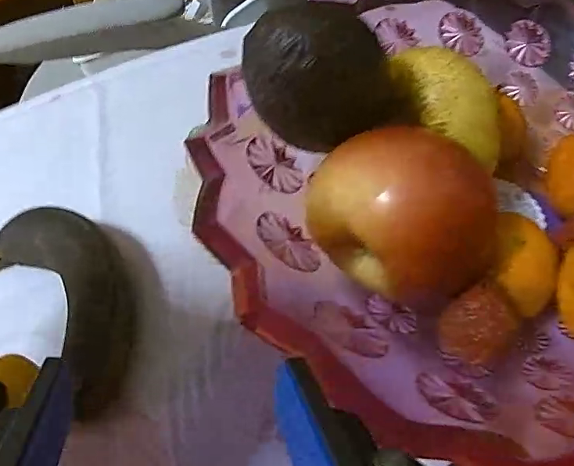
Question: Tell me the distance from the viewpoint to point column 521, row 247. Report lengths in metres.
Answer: around 0.175m

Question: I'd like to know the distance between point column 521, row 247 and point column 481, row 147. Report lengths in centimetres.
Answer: around 4.4cm

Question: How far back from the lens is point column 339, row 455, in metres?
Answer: around 0.083m

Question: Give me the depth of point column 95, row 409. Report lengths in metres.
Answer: around 0.191m

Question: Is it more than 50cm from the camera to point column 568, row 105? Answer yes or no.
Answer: no

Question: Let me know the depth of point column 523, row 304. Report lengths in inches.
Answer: around 6.8in

